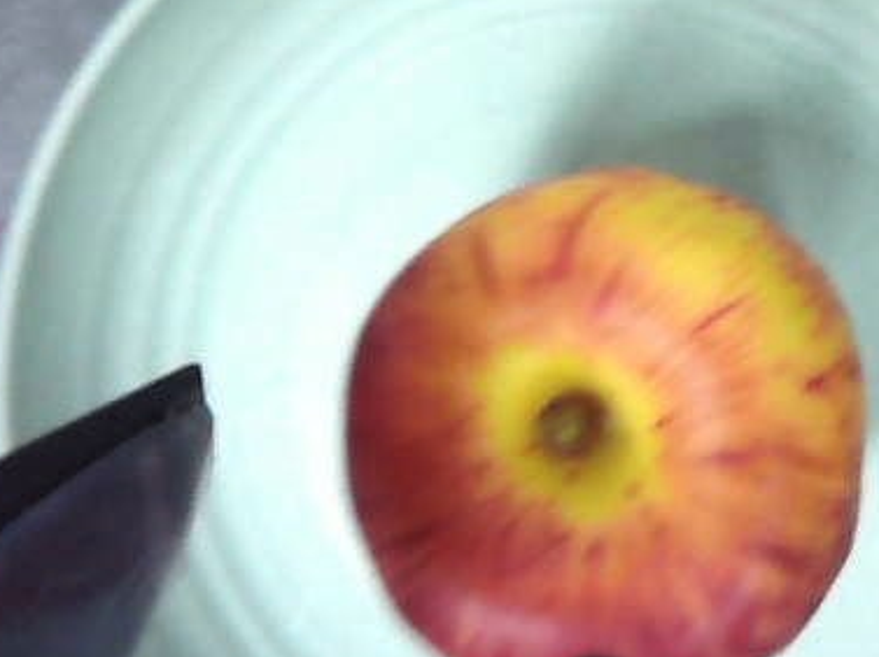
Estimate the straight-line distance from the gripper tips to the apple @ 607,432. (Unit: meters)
0.011 m.

